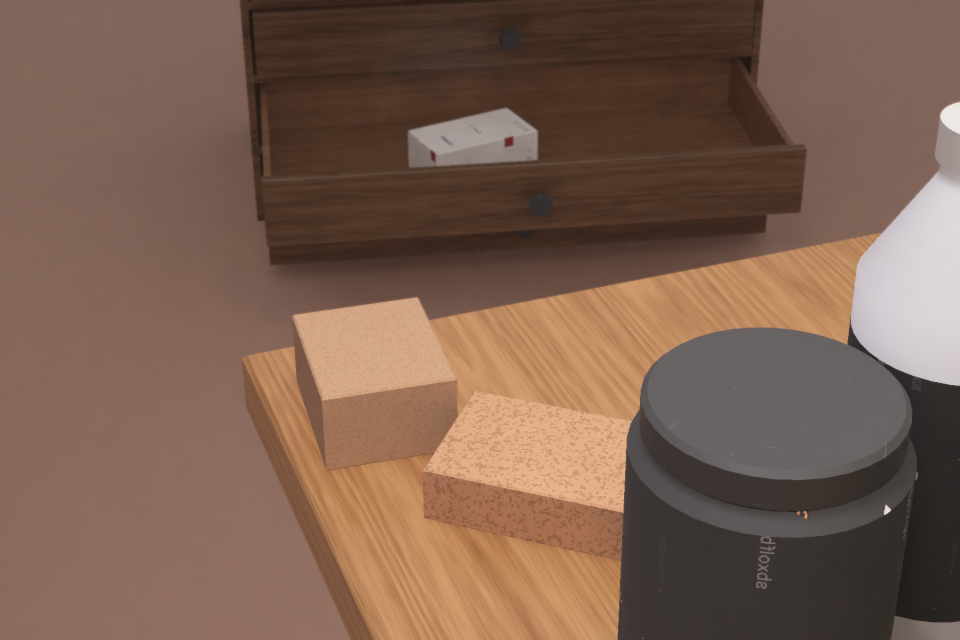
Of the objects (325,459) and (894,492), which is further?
(325,459)

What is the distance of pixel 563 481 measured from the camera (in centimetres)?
65.0

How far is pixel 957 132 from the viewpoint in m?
0.529

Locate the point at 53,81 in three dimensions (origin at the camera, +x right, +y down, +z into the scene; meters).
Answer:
(-0.654, -0.366, 2.696)

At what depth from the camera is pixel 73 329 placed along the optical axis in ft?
6.808

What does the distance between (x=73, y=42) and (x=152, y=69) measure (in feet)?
0.599

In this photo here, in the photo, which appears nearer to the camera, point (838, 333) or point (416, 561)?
point (416, 561)

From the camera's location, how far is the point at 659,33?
222.4 cm

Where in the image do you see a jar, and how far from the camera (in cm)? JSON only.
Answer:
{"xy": [765, 492], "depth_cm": 50.4}

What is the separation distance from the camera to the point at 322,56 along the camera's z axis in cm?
218.4

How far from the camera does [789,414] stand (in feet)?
1.721

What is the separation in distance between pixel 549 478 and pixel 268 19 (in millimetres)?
1584

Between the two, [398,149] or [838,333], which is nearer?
[838,333]

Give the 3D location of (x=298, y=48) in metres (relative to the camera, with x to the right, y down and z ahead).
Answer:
(-0.224, -0.336, 2.174)

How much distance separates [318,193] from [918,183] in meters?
0.873

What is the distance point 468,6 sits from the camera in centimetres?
217.3

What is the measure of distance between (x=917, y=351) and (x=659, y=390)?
0.083m

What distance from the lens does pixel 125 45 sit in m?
2.817
